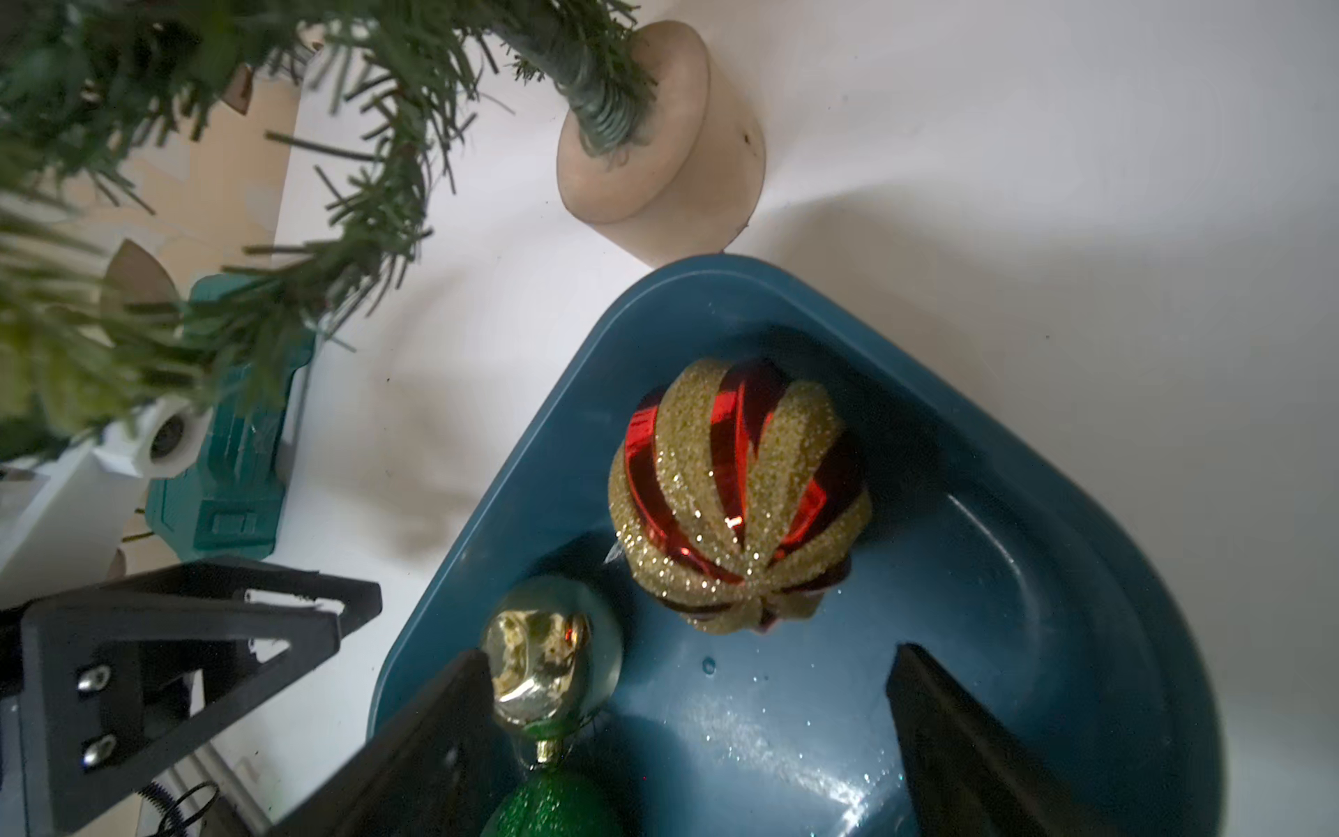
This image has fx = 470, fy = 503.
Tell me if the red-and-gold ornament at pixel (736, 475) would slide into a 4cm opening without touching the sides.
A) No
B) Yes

A

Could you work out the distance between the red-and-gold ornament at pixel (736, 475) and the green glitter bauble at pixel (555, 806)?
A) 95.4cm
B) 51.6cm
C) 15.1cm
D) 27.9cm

C

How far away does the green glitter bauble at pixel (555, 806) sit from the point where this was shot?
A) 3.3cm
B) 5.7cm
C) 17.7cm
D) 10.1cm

C

